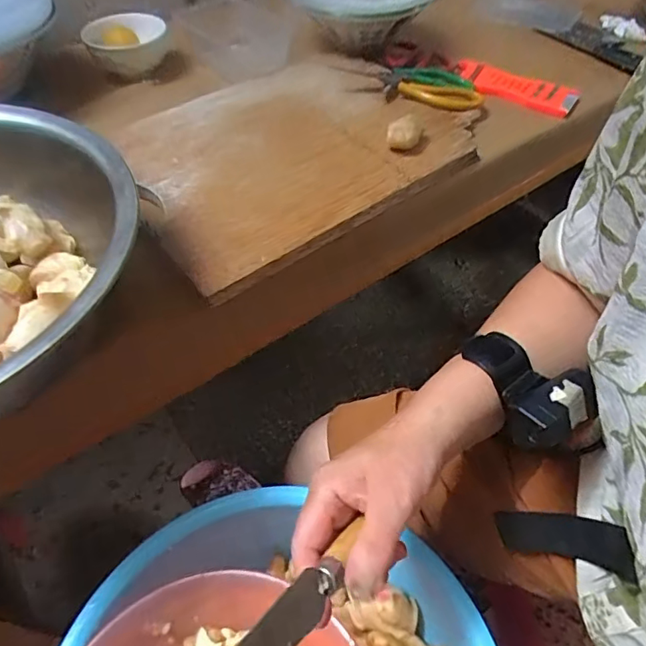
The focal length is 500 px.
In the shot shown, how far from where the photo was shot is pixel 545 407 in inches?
13.05

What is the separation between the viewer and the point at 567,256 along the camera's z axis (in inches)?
14.36

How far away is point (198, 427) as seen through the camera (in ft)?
3.991

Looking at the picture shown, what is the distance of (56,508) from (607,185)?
110.5cm

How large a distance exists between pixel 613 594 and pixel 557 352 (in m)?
0.168

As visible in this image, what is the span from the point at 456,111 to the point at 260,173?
0.868 ft

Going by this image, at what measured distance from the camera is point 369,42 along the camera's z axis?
716 millimetres

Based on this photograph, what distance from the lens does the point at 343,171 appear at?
0.535 m

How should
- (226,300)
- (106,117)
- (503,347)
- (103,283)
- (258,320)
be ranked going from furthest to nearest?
(106,117), (258,320), (226,300), (503,347), (103,283)

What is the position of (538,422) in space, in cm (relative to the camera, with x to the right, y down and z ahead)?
(14.0, 6.4, 32.4)

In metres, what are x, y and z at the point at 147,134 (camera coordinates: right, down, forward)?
(-0.206, -0.222, 0.582)

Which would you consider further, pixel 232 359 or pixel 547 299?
pixel 232 359

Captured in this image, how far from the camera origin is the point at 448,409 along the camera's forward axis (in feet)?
1.130

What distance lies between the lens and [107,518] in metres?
1.063

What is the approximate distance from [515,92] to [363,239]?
349 millimetres

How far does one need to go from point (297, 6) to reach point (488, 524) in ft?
2.600

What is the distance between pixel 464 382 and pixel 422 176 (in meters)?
0.265

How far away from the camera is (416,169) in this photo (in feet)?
1.747

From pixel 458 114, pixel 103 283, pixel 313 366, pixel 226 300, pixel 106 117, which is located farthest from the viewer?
pixel 313 366

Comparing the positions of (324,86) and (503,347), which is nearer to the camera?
(503,347)

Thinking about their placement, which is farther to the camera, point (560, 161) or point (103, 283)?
point (560, 161)

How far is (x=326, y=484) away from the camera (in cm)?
31.4

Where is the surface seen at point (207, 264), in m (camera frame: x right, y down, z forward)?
(-0.102, -0.052, 0.437)
